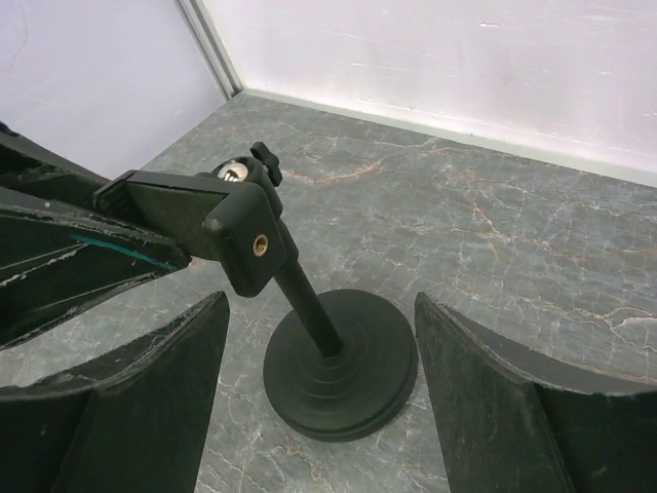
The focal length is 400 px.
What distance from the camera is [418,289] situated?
31.4 centimetres

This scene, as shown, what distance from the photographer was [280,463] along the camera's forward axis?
26.0 centimetres

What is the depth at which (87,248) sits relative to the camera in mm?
150

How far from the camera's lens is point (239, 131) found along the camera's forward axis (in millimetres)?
570

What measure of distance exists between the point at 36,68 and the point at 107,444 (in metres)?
0.632

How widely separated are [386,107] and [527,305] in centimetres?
31.4

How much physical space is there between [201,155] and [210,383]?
0.487 meters

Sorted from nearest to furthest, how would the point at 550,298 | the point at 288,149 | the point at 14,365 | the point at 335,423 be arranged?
the point at 335,423 → the point at 550,298 → the point at 14,365 → the point at 288,149

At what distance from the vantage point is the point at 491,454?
0.083m

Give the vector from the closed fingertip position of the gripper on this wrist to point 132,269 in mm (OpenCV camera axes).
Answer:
(-76, -12, 12)

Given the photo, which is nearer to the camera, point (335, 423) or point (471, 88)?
point (335, 423)

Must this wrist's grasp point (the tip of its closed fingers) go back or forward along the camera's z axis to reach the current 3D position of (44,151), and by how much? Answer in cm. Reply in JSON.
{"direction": "forward", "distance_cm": 1.9}

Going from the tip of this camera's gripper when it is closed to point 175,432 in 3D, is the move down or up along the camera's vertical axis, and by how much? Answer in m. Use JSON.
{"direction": "down", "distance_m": 0.024}

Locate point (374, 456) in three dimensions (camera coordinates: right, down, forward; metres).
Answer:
(0.029, 0.129, 0.246)

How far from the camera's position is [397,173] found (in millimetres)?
412

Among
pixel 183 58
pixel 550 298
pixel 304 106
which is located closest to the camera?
pixel 550 298

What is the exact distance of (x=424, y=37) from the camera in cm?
40.0

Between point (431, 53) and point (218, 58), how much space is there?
0.406 metres

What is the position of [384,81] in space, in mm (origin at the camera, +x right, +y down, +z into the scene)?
(69, -197, 476)

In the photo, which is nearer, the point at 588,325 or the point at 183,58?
the point at 588,325

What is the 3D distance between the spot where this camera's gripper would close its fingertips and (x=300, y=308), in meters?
0.087

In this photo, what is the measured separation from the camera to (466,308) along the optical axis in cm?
29.2

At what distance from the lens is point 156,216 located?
0.158 m

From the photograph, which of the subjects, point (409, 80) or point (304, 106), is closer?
point (409, 80)

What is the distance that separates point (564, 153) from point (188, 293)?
1.240 ft

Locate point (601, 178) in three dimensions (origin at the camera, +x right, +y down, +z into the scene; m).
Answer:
(0.229, -0.058, 0.331)

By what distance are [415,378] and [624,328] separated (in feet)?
0.444
